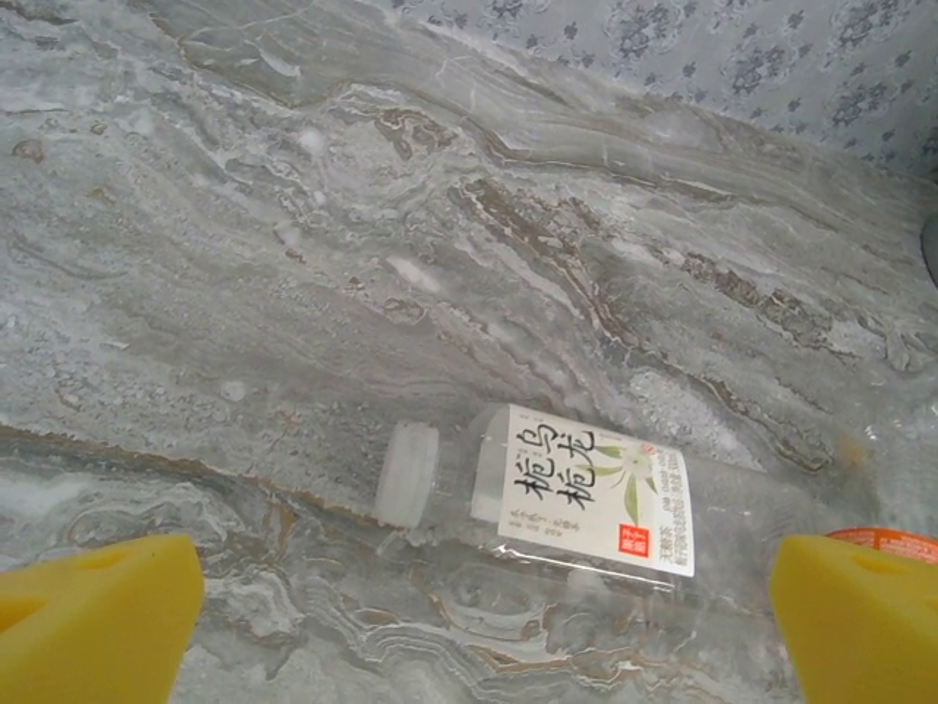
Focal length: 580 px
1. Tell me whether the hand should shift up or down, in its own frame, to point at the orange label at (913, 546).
down
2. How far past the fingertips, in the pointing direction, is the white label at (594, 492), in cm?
about 11.2 cm
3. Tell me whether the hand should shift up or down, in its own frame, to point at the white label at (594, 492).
down
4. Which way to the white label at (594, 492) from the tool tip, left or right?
right
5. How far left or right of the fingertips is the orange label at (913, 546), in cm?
18.5 cm to the right
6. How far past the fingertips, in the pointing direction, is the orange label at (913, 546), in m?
about 0.118 m
